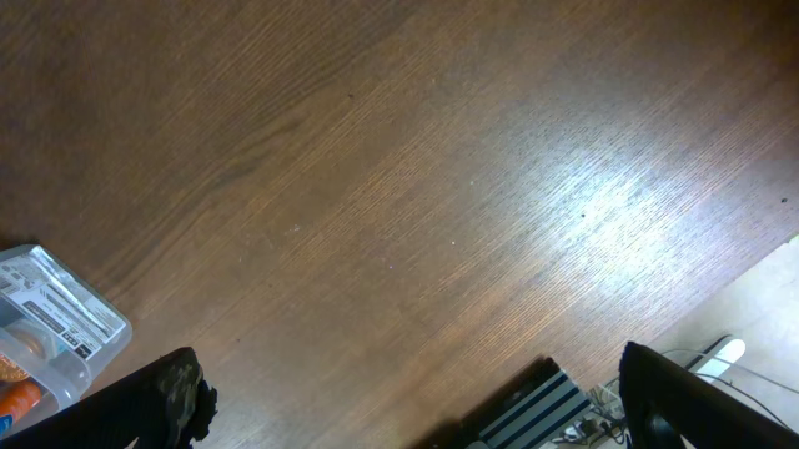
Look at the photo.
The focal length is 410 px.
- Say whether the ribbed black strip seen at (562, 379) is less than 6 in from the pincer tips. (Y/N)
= N
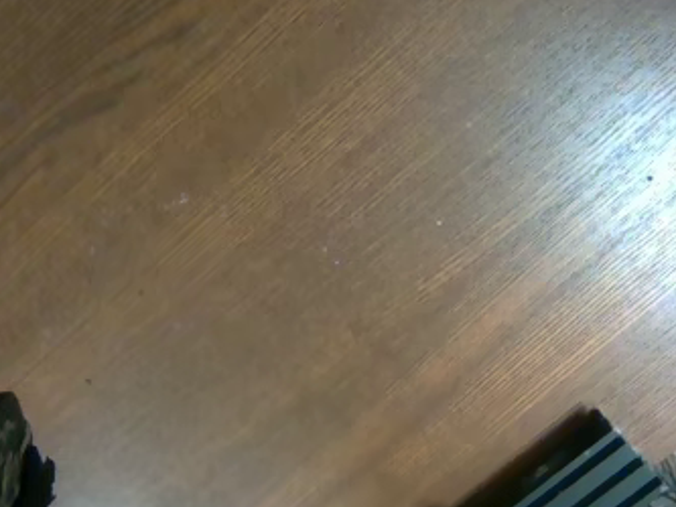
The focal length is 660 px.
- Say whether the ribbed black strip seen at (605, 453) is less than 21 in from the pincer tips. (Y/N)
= Y
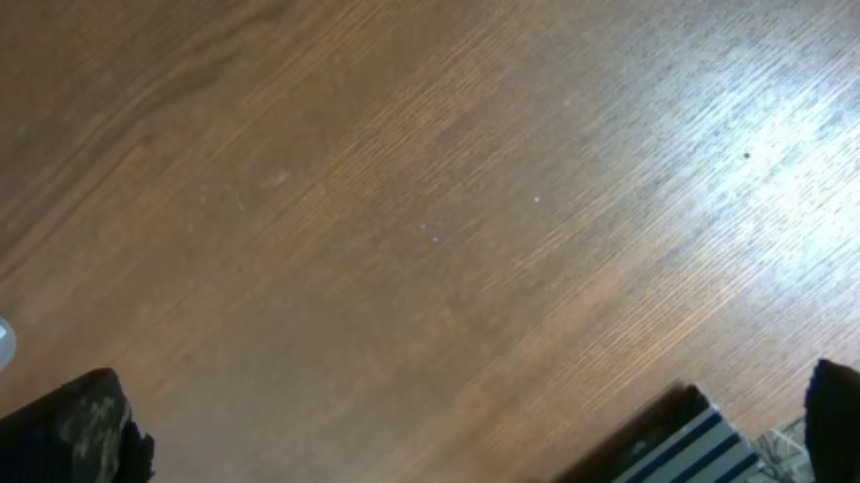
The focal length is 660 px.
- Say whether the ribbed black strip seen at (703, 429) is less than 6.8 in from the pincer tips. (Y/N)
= N
